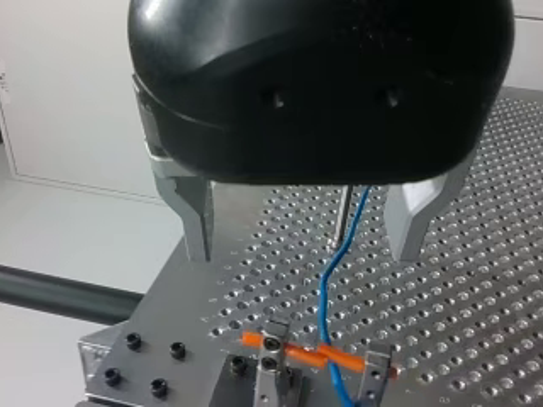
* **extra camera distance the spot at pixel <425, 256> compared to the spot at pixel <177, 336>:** 0.10 m
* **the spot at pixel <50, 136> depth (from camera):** 1.69 m
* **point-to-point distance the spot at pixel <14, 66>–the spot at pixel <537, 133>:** 1.47 m
